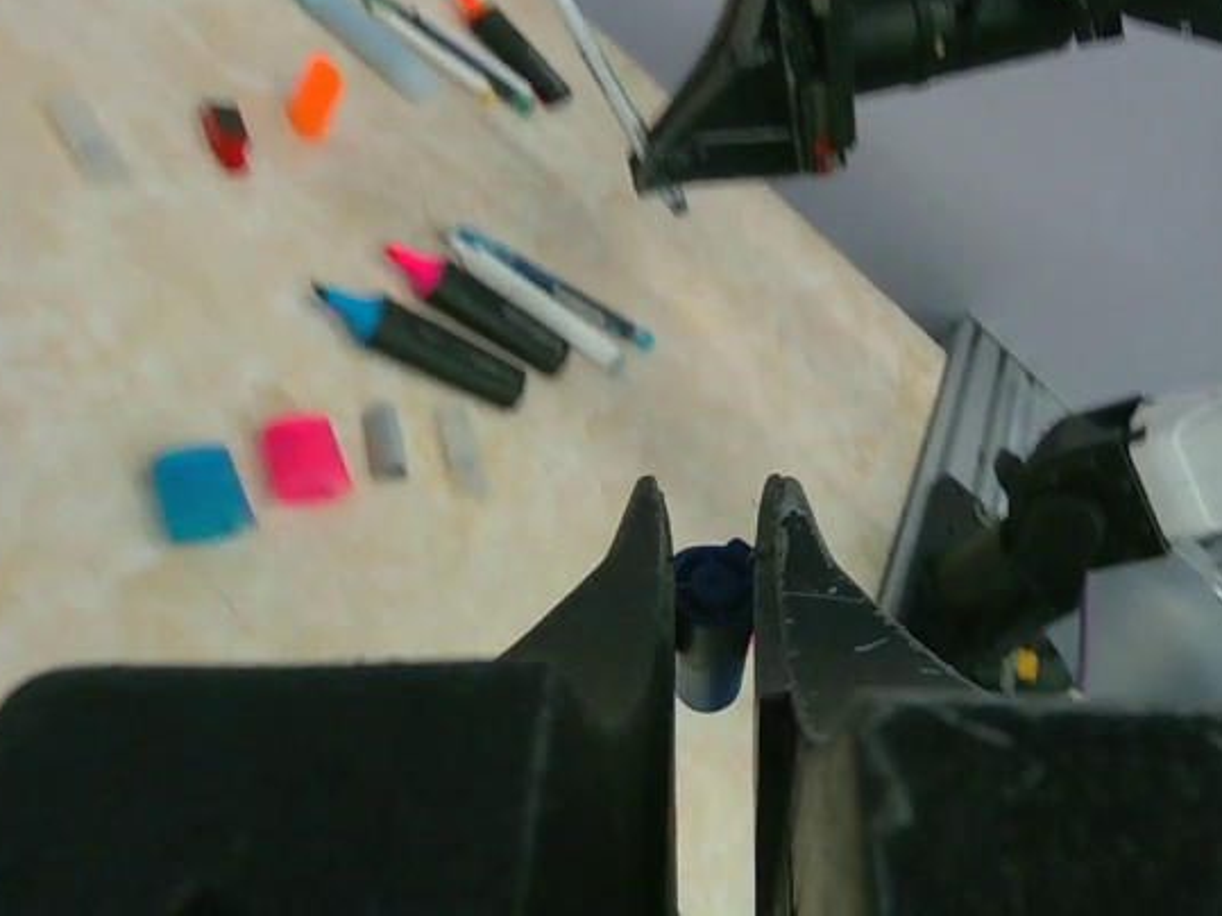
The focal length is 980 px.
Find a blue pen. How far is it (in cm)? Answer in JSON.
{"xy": [572, 298], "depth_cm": 51.1}
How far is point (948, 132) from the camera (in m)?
0.739
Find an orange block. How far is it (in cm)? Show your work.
Pixel: (311, 105)
Opposite edges: (300, 132), (332, 67)
Apparent span = sqrt((332 - 300)^2 + (132 - 67)^2) = 72 px
True span: about 3.4 cm
Distance from the camera = focal length * true span / apparent span = 980 * 3.4 / 72 = 46.3 cm
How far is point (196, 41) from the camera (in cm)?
46.2
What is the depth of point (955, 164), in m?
0.749
